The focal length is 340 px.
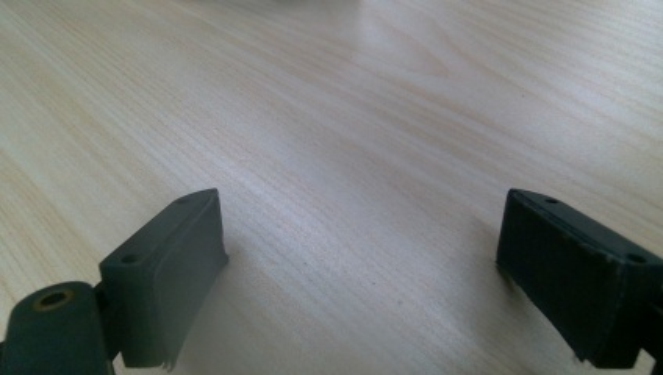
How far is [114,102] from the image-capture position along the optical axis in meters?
0.134

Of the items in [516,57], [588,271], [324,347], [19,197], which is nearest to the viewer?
[588,271]

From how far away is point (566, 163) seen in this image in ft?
0.385

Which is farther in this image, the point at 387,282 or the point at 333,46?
the point at 333,46

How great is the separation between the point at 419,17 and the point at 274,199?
4.30 inches

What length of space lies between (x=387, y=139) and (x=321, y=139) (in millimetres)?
24

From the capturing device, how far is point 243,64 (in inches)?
5.60

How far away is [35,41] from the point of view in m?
0.151

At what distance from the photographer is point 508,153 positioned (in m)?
0.120

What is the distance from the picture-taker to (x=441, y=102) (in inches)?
5.15

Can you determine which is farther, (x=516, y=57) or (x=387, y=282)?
(x=516, y=57)

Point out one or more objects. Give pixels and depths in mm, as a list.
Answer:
- pale wooden table (329,116): 128 mm

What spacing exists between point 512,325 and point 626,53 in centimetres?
12.9

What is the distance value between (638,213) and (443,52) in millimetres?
90

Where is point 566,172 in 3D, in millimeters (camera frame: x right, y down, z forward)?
(81, -5, 116)

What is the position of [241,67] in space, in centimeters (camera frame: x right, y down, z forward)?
(-3.7, -5.0, 14.1)

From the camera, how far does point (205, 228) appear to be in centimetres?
7.9

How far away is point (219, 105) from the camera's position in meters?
0.132
